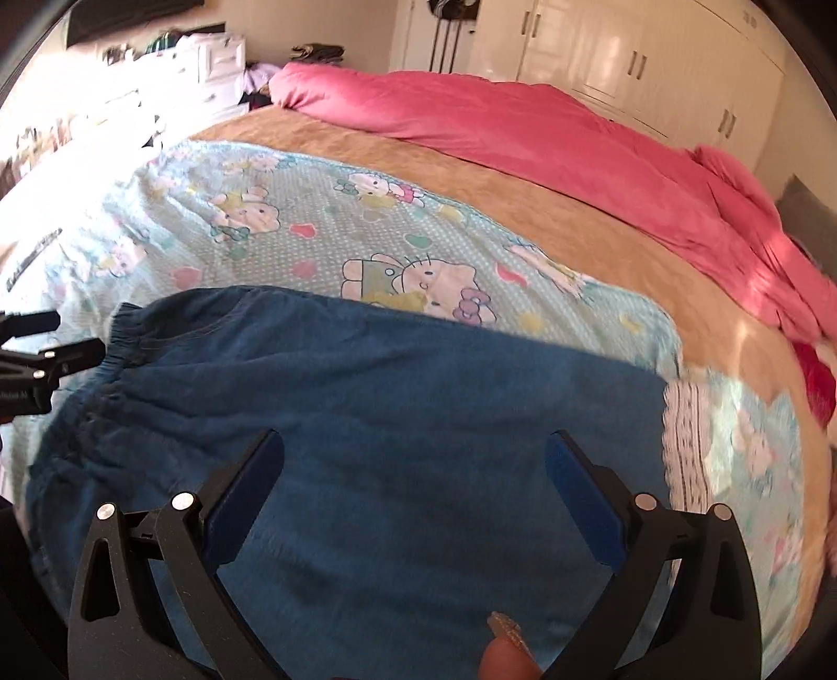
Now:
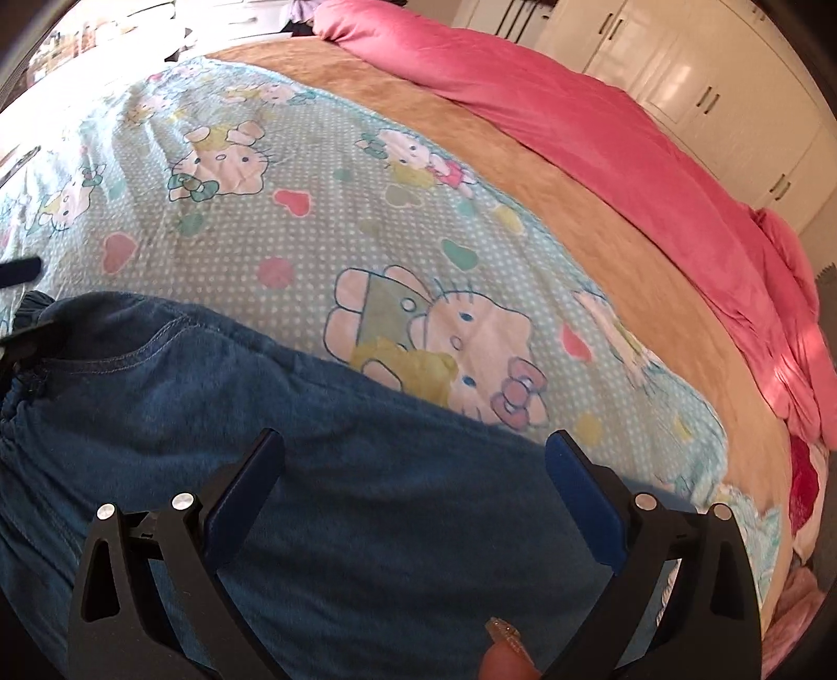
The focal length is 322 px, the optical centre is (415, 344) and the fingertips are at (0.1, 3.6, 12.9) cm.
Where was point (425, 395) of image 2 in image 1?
[408, 314]
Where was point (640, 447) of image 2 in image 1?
[584, 333]
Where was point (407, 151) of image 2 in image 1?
[371, 186]
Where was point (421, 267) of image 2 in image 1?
[394, 252]
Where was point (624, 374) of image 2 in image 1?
[559, 291]
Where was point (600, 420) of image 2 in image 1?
[539, 316]
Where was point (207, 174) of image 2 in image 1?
[238, 224]
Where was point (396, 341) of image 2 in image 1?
[385, 291]
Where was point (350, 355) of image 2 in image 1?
[359, 300]
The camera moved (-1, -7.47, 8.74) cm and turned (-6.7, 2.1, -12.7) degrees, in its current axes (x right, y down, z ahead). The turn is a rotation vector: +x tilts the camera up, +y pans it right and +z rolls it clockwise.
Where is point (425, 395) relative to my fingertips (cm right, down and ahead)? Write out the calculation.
Same point in image 1: (408, 314)
Lens distortion: small
With the camera's turn undone = (408, 314) rotated by (6.7, -2.1, 12.7) degrees = (407, 274)
Disparity in y = 274 - 395 = -121 px
Pixels from centre = 274 - 344 = -70 px
Depth = (focal length * move down - pixels from centre * move ahead) / disparity = (322 * (-7.47) - (-70) * 8.74) / (-121) = (-2405.34 - (-611.8)) / (-121) = -1793.54 / (-121) = 14.8 cm
Right of the camera = (x - centre x) * depth / focal length = (425 - 415) * 14.8 / 322 = 0.5 cm
Down from the camera = (y - centre y) * depth / focal length = (395 - 344) * 14.8 / 322 = 2.3 cm
From the fingertips = (right, down, depth) - fingertips = (0.5, 2.3, 14.8) - (0.1, 3.6, 12.9) = (0.4, -1.3, 1.9) cm
Between the fingers? no
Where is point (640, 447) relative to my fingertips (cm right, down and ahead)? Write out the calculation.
Same point in image 1: (584, 333)
Lens distortion: too large to triangulate
Depth: about 16.7 cm
Right of the camera: about 14.9 cm
Down from the camera: about 6.8 cm
From the fingertips = (right, down, depth) - fingertips = (14.9, 6.8, 16.7) - (0.1, 3.6, 12.9) = (14.8, 3.2, 3.8) cm
Between the fingers? no
